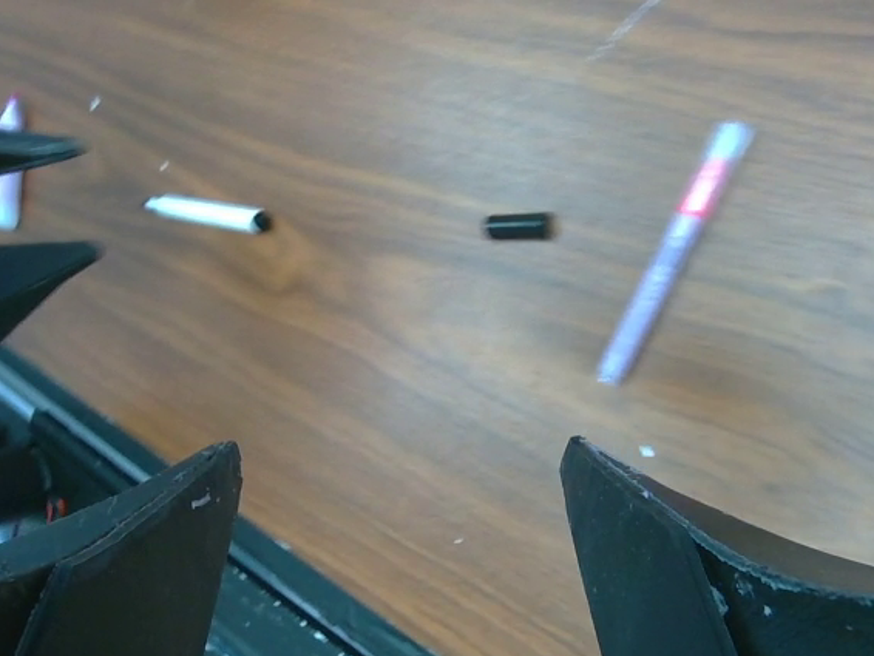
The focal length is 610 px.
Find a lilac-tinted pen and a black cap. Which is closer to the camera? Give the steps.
Lilac-tinted pen: pixel (729, 139), depth ≈ 24.7 cm
Black cap: pixel (504, 224), depth ≈ 29.5 cm
Compare the depths: 24.7 < 29.5
Closer to the camera: lilac-tinted pen
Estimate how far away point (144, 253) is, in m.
0.426
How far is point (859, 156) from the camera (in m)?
0.232
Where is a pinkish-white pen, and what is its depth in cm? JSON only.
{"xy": [6, 189], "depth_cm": 48.1}
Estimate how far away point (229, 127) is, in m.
0.379
